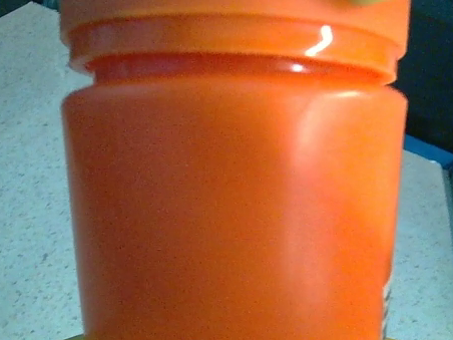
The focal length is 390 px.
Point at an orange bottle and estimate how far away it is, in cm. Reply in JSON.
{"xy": [235, 132], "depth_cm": 4.5}
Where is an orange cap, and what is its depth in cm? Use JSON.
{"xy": [282, 12], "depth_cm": 4.4}
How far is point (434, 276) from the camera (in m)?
0.450
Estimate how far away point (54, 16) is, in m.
0.607
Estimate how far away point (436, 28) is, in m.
0.538
